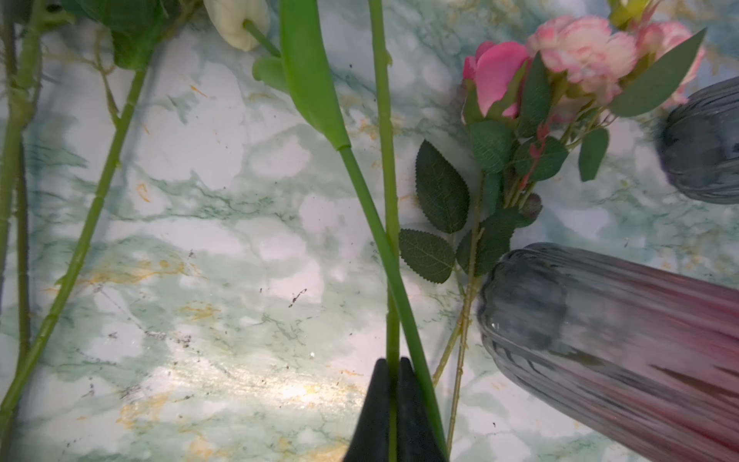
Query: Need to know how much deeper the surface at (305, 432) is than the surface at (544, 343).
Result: 1.3in
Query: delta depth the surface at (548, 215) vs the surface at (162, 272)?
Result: 2.5in
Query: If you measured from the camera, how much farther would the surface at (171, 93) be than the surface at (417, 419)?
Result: 4.2in
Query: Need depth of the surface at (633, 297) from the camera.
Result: 4.9in
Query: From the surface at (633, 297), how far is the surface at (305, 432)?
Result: 8.4in
